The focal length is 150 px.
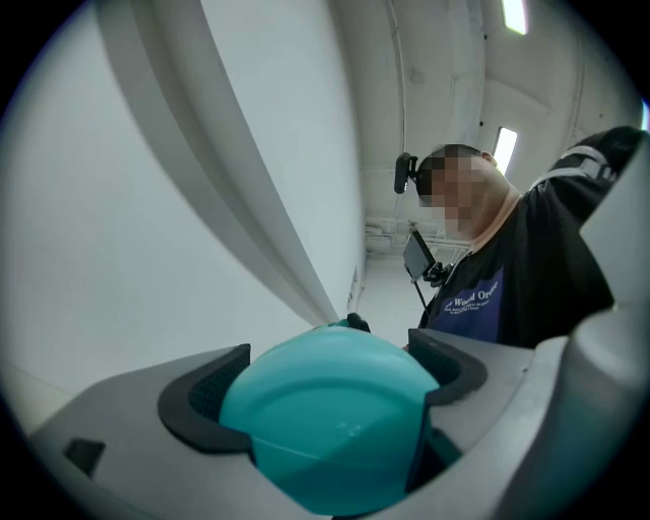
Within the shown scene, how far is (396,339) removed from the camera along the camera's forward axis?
2.082 m

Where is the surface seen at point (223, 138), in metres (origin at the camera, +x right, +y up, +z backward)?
(-0.271, 0.313, -0.291)

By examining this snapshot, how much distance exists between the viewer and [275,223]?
1.724 feet

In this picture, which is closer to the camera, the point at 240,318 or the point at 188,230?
the point at 188,230

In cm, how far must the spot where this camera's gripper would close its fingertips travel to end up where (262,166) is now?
41.2

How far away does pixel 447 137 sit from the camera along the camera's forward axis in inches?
49.51

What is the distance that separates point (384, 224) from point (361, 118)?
1551mm

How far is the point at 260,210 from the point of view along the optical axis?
1.609ft

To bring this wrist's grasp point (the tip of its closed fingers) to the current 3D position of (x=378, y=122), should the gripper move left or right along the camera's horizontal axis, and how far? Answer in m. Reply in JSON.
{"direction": "right", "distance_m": 0.533}

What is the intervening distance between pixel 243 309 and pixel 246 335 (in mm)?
123

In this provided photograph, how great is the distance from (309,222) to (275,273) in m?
0.295

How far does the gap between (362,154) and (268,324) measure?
1.967 m

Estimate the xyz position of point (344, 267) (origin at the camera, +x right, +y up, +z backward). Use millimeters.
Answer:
(147, -80, -1338)

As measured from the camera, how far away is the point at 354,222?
1578 millimetres

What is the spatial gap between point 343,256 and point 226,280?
941 millimetres

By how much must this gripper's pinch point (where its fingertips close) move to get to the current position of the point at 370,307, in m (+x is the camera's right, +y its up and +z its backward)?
(0.708, -0.777, -2.377)

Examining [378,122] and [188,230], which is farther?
[378,122]

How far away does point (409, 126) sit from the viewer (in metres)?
1.327

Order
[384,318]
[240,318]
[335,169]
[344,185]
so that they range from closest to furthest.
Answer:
[240,318]
[335,169]
[344,185]
[384,318]

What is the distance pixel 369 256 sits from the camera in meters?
3.064

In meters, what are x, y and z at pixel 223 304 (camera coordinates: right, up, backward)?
(-0.350, -0.154, -0.445)

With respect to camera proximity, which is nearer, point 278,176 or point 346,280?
point 278,176

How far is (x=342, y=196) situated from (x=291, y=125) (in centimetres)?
67.9

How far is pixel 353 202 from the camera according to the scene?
55.94 inches

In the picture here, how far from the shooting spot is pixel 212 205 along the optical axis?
0.375 metres

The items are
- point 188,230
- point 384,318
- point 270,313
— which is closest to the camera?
point 188,230

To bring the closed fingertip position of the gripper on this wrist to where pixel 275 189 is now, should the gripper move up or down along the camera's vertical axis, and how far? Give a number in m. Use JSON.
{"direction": "up", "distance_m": 0.248}
